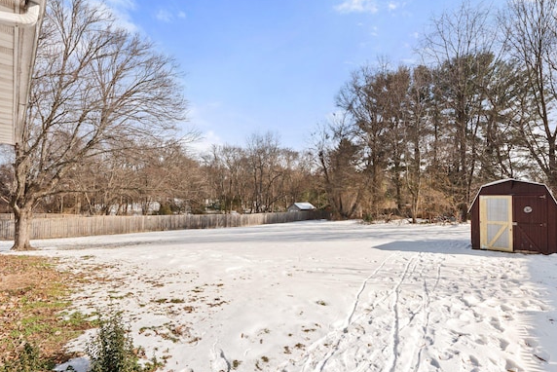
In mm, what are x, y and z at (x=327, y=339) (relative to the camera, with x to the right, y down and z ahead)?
(557, 1743, 3516)

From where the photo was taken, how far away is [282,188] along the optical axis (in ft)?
134

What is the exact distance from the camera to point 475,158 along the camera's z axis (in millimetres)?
19164

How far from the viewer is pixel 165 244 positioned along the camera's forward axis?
12945 millimetres

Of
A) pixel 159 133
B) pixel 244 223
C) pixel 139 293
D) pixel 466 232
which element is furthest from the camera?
pixel 244 223

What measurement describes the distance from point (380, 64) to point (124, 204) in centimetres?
2719

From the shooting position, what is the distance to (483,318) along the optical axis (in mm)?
4093

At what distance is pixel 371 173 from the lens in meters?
26.8

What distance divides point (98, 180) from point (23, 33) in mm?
14149

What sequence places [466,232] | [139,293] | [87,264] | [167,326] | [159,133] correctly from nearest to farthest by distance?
1. [167,326]
2. [139,293]
3. [87,264]
4. [159,133]
5. [466,232]

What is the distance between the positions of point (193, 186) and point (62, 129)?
15554mm

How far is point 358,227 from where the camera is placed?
20349 mm

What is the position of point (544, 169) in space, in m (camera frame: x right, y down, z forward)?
(12.59, -0.75, 14.88)

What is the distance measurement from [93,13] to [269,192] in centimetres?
3069

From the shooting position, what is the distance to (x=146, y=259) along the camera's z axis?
28.8 ft

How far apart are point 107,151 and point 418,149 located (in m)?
20.2

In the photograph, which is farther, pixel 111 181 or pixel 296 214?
pixel 296 214

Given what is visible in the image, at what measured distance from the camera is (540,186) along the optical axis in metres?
9.00

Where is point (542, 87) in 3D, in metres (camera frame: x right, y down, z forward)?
(12.62, -4.71, 15.12)

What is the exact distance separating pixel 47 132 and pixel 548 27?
2132 cm

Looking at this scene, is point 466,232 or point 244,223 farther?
point 244,223

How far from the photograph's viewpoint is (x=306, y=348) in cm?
329

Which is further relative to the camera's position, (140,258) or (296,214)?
(296,214)
